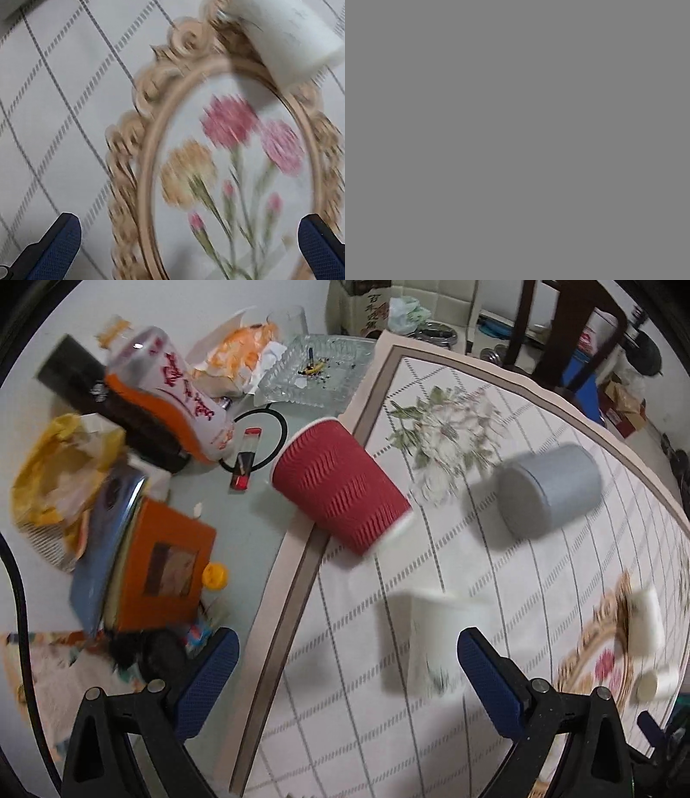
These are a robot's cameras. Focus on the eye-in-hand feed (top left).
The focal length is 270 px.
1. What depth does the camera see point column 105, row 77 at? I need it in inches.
Approx. 9 inches
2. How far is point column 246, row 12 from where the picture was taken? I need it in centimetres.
Approx. 19 centimetres
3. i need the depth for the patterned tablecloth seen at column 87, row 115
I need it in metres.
Approx. 0.21 metres
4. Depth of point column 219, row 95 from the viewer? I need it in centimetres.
Approx. 22 centimetres
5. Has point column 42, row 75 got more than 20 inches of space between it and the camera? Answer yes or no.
No
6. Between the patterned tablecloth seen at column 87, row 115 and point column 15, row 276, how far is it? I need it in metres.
Approx. 0.16 metres
